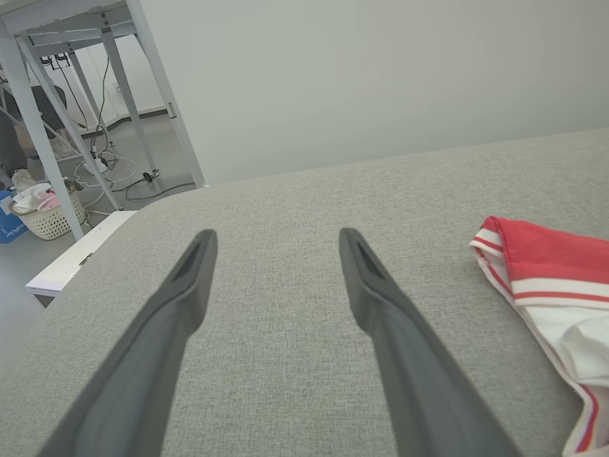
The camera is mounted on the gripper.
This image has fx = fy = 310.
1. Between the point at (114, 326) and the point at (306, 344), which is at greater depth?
point at (114, 326)
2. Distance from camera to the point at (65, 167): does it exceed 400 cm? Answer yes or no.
No
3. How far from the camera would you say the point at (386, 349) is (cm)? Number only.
7.6
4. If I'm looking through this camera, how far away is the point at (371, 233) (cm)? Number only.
31.4
